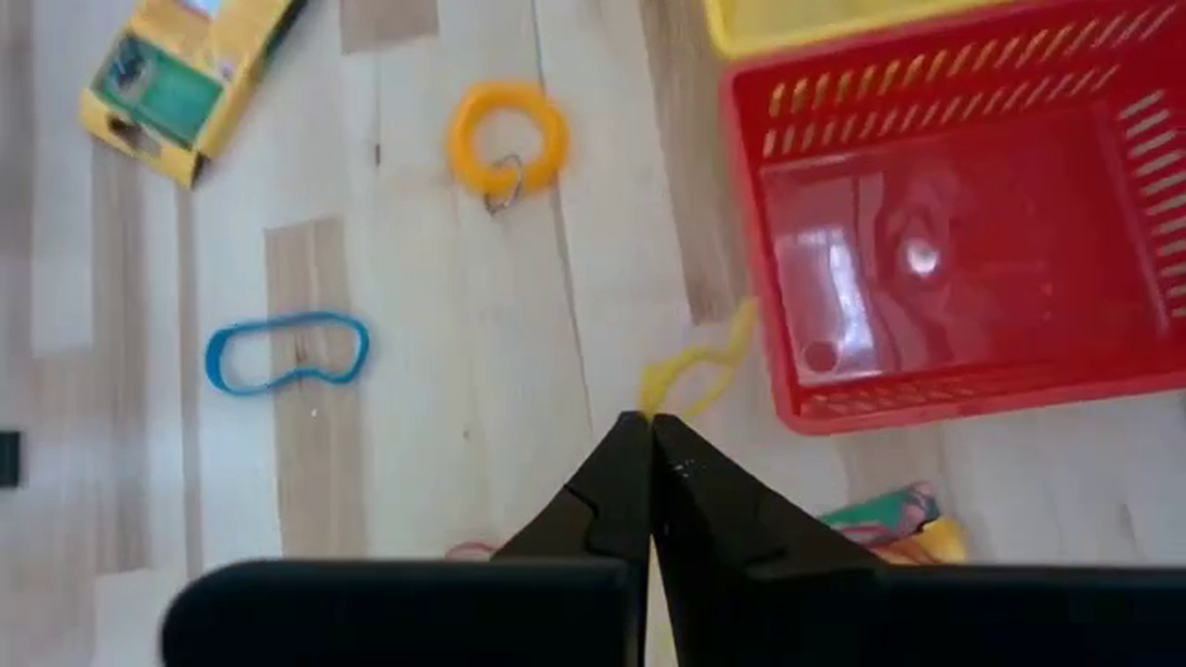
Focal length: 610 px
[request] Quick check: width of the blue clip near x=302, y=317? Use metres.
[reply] 0.029
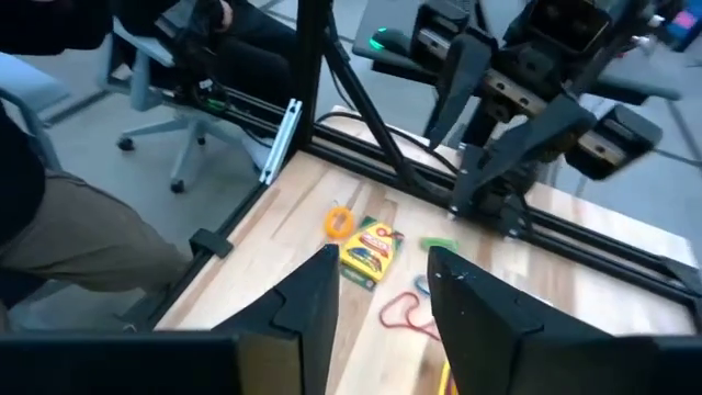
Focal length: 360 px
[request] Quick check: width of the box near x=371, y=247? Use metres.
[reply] 0.071
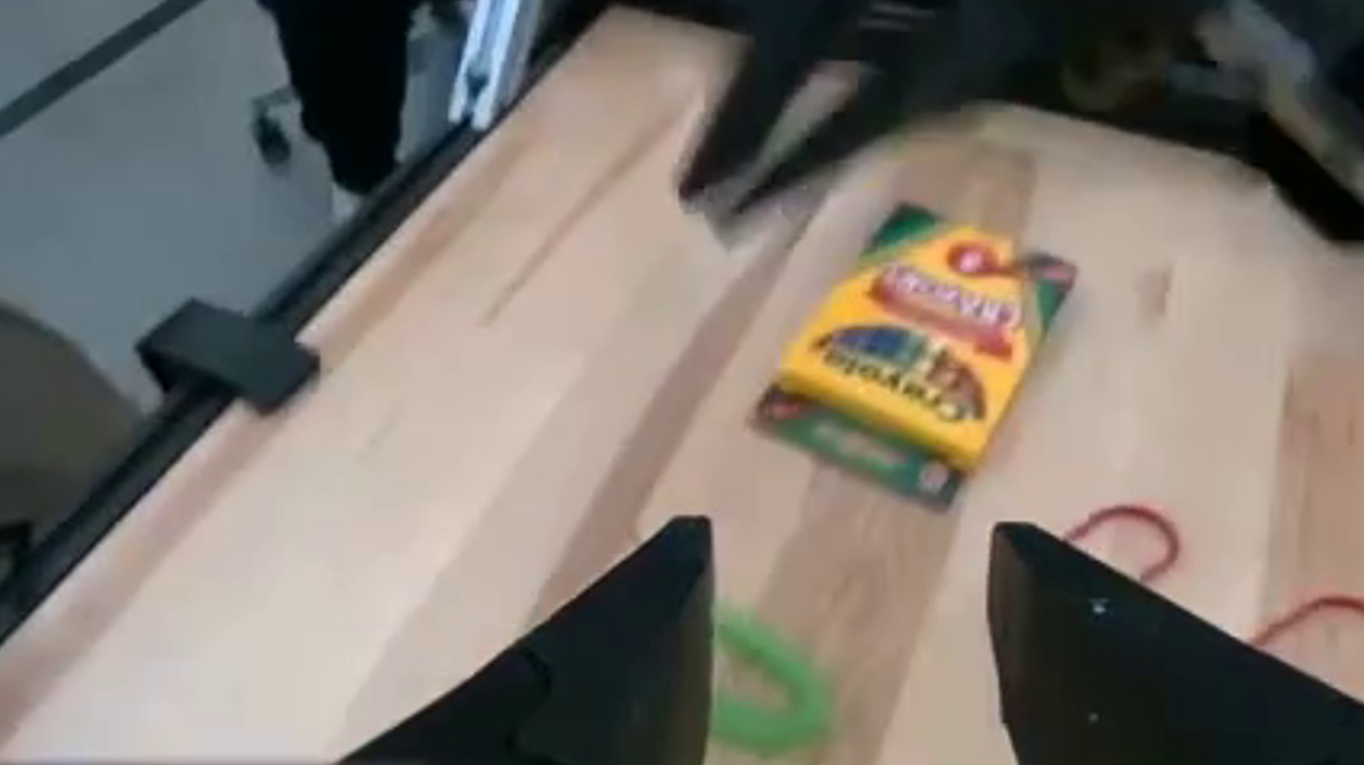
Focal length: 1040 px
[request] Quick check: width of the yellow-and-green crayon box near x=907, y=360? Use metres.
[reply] 0.070
